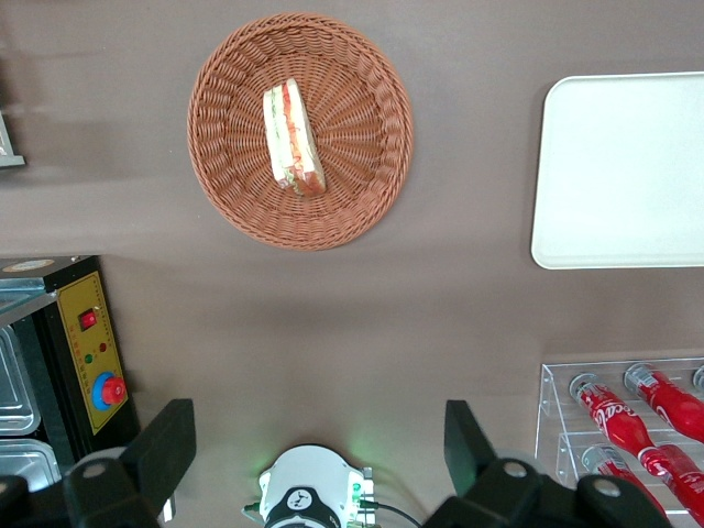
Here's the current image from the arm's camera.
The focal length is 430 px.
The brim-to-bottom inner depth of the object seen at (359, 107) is 4.9 cm.
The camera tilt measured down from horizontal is 74 deg.
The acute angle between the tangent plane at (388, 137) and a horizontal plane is 49 deg.
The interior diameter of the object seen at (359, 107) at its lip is 27.2 cm.
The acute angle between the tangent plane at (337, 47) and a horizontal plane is 61 deg.
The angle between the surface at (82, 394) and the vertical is 2 deg.
